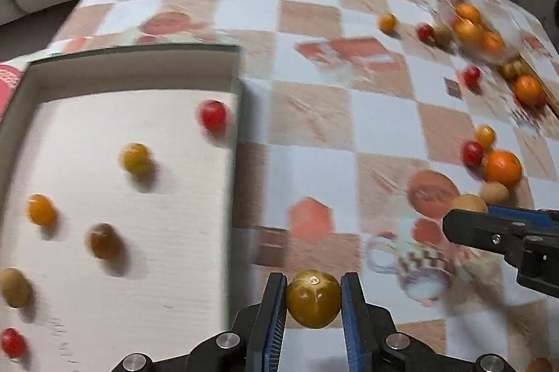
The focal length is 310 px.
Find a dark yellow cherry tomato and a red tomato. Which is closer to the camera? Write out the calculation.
Dark yellow cherry tomato: at (313, 305), depth ≈ 11.0 cm
Red tomato: at (212, 113), depth ≈ 19.9 cm
Depths: 11.0 < 19.9
Answer: dark yellow cherry tomato
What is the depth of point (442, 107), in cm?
27.3
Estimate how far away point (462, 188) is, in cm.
24.4
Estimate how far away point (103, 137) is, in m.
0.193
